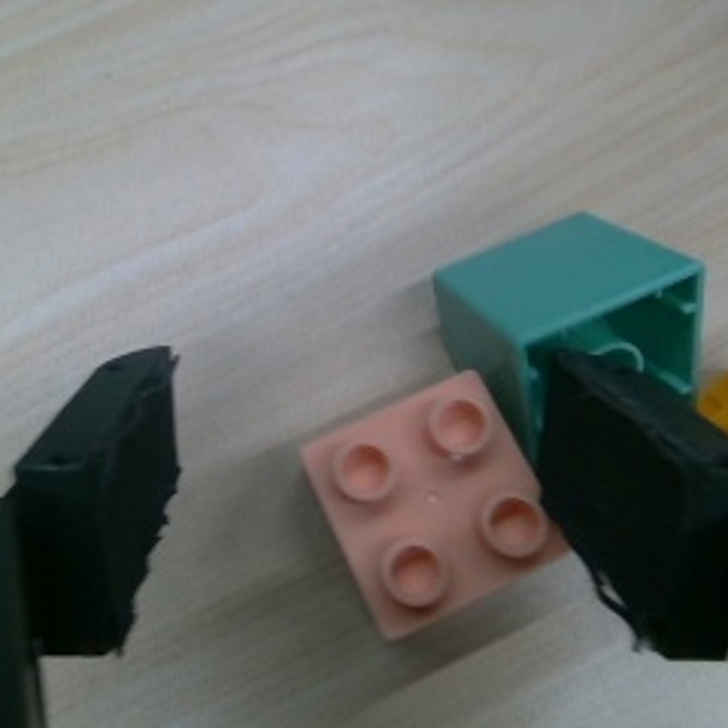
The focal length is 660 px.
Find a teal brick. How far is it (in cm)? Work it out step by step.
Location: (586, 289)
Endpoints: (465, 369), (702, 278)
Size in pixels = sqrt((702 - 465)**2 + (369 - 278)**2) = 254 px
Physical size ~ 3.4 cm
Distance from the camera = focal length * physical size / size in pixels = 660 * 3.4 / 254 = 8.8 cm
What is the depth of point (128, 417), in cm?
8.1
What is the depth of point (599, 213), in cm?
13.4
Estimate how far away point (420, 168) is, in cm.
13.9
